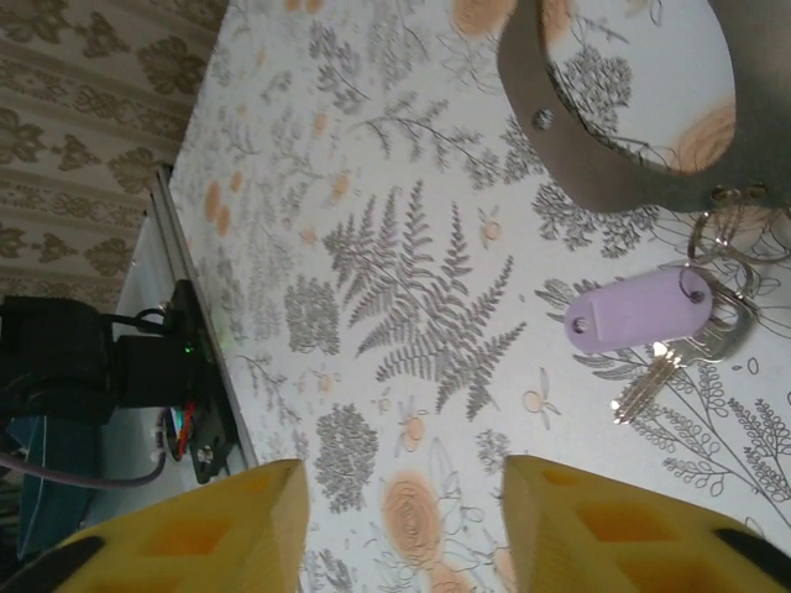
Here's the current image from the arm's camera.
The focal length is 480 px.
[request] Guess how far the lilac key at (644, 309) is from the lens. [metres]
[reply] Depth: 0.158 m.
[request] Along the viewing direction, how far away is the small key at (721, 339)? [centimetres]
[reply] It's about 14.1 cm away.
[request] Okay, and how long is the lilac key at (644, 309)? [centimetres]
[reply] Estimated 4.8 cm.
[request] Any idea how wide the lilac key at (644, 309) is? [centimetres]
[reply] My estimate is 2.2 cm.
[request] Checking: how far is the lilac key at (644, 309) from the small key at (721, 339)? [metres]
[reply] Roughly 0.024 m in a straight line.
